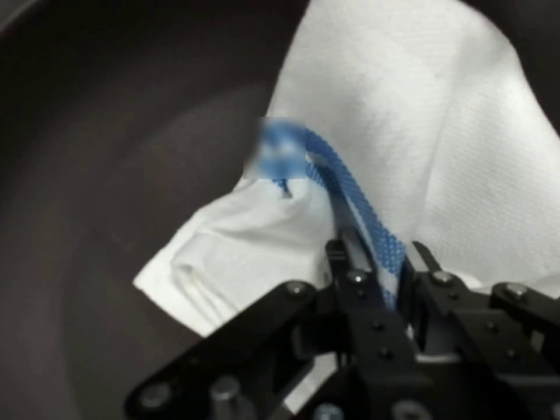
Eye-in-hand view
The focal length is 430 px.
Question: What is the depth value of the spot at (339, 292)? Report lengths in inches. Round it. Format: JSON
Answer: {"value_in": 5}

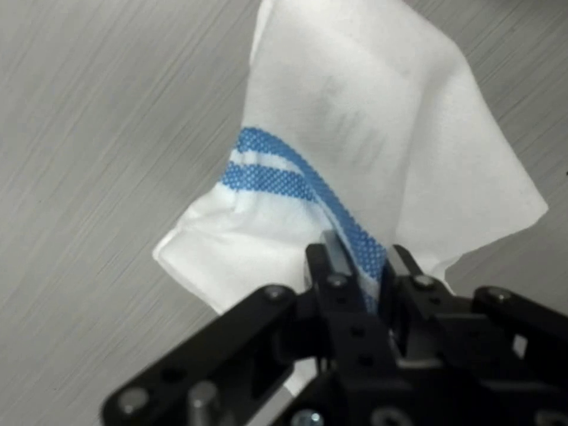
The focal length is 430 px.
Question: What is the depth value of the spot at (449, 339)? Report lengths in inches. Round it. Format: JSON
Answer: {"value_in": 4}

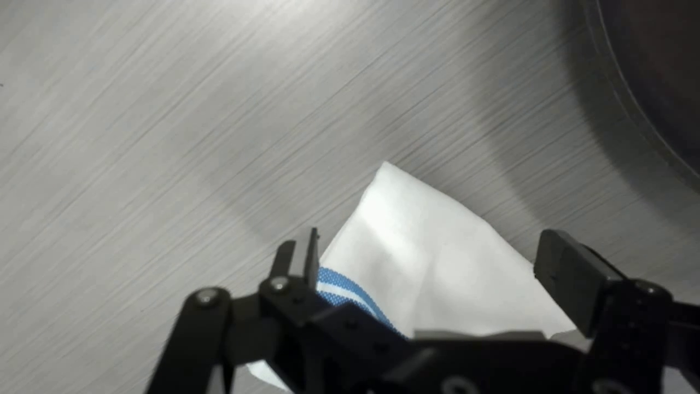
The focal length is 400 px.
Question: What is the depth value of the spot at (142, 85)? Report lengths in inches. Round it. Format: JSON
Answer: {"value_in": 9}

